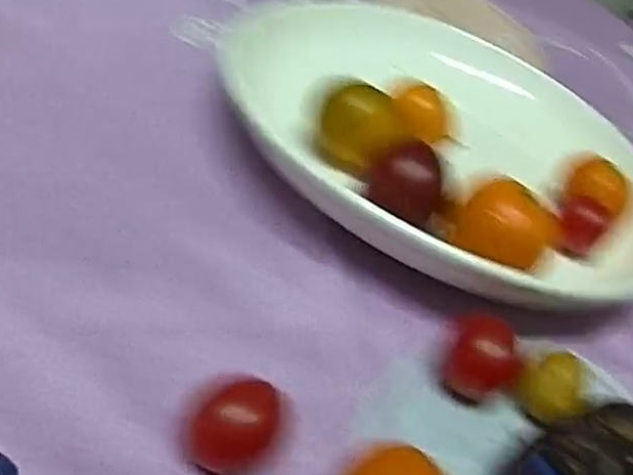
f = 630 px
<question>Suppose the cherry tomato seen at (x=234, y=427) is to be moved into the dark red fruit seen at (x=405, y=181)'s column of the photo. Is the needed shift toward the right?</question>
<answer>Yes.</answer>
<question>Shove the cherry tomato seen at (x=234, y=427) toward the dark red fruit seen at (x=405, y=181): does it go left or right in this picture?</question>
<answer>Right.</answer>
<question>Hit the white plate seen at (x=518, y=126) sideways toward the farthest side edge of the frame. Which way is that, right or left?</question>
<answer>Left.</answer>
